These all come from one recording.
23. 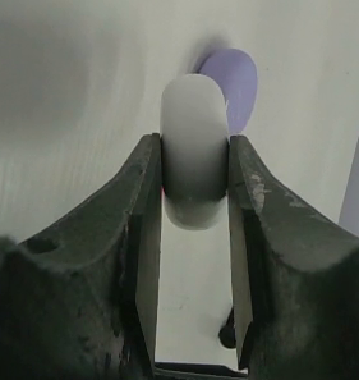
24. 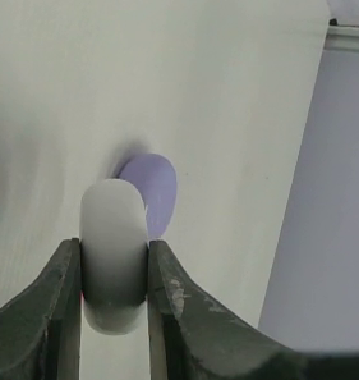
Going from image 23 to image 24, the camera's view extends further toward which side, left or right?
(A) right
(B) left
(A) right
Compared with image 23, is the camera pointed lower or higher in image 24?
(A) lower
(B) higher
(B) higher
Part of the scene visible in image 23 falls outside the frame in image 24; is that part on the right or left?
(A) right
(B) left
(B) left
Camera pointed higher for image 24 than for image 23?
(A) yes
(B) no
(A) yes
